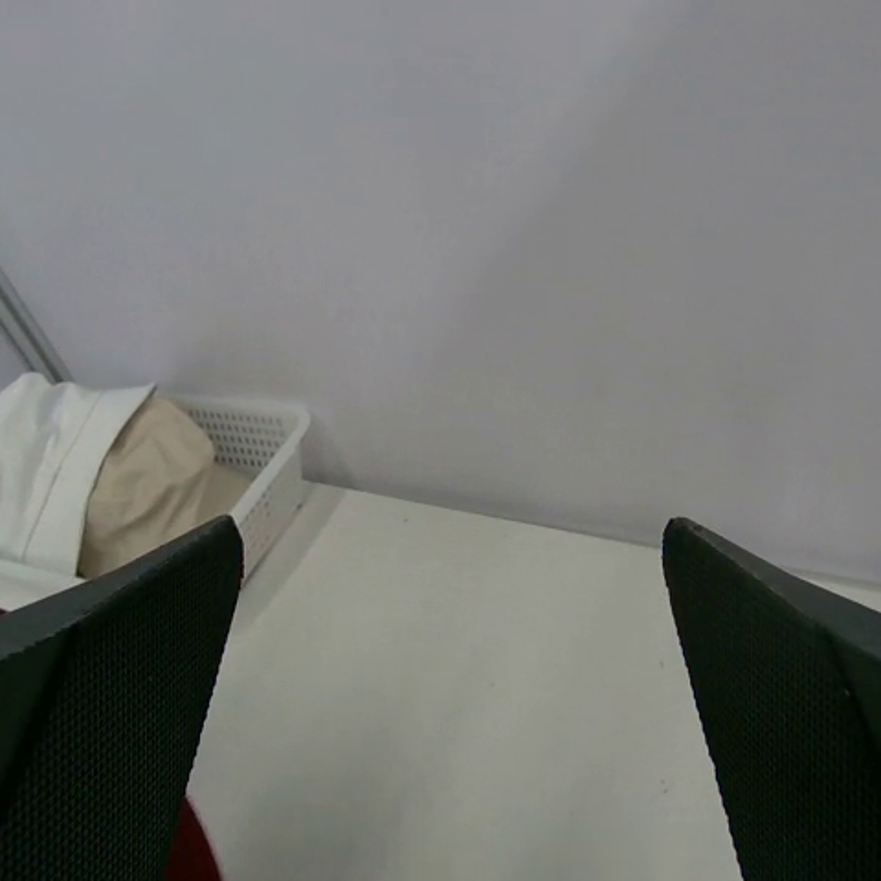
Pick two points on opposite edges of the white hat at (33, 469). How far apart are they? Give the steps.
Actual size ≈ 17.3 cm
Edges: (0, 549), (69, 384)
Size in pixels = √((69 - 0)² + (549 - 384)²) = 179 px
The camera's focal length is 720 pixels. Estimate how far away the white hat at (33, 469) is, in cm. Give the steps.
Distance from the camera = focal length × actual size / size in pixels = 720 × 17.3 / 179 = 69.6 cm
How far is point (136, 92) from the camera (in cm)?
58.0
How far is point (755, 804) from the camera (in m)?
0.104
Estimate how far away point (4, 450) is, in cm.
67.4
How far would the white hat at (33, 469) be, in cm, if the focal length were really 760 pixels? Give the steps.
Distance from the camera = focal length × actual size / size in pixels = 760 × 17.3 / 179 = 73.5 cm
